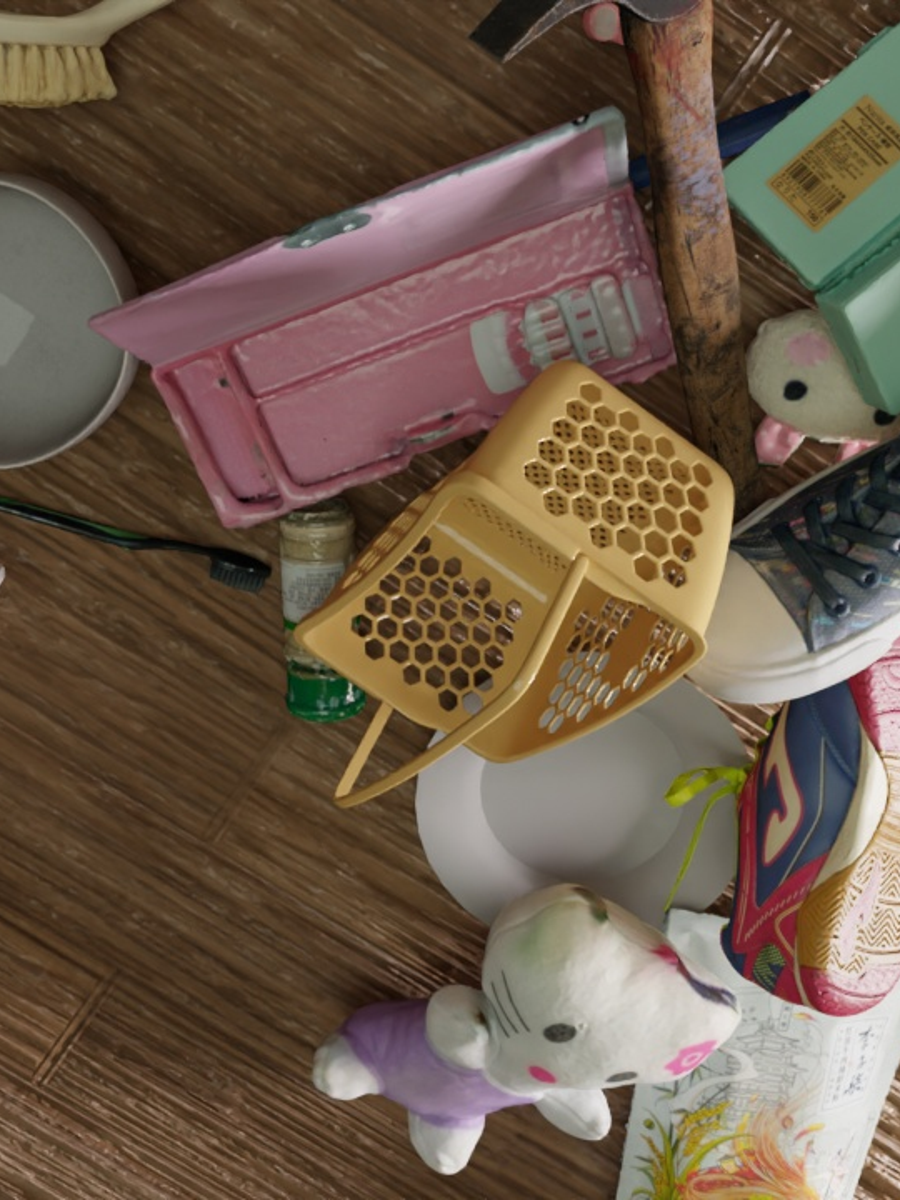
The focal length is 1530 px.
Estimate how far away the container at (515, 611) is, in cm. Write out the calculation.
Opposite edges: (690, 442), (335, 802)
True span ≈ 21.9 cm
Span in pixels = √((690 − 335)² + (802 − 442)²) = 506 px
Distance from the camera = focal length × true span / span in pixels = 1530 × 21.9 / 506 = 66.2 cm
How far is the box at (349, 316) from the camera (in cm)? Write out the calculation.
Opposite edges: (93, 328), (624, 120)
True span ≈ 25.3 cm
Span in pixels = √((624 − 93)² + (328 − 120)²) = 570 px
Distance from the camera = focal length × true span / span in pixels = 1530 × 25.3 / 570 = 67.9 cm
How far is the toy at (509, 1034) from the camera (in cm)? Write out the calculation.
Opposite edges: (313, 1077), (738, 1013)
True span ≈ 22.3 cm
Span in pixels = √((738 − 313)² + (1077 − 1013)²) = 430 px
Distance from the camera = focal length × true span / span in pixels = 1530 × 22.3 / 430 = 79.3 cm
